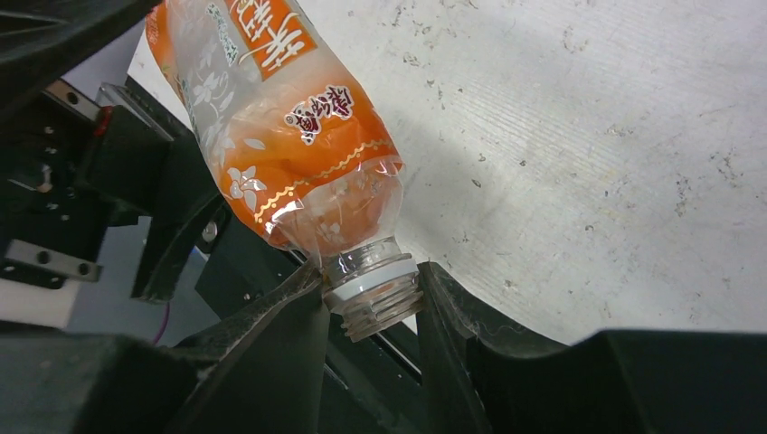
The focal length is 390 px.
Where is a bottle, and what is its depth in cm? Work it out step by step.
Location: (305, 162)
Endpoints: (223, 193), (374, 110)
Size in pixels = sqrt((374 - 223)^2 + (193 - 110)^2) = 172 px
Real size: about 5.1 cm
Depth = focal length * real size / size in pixels = 390 * 5.1 / 172 = 11.6 cm
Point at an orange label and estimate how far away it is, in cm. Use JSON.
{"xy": [278, 40], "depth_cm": 12.6}
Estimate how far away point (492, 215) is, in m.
0.361
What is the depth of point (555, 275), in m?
0.335
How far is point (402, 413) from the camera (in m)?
0.391
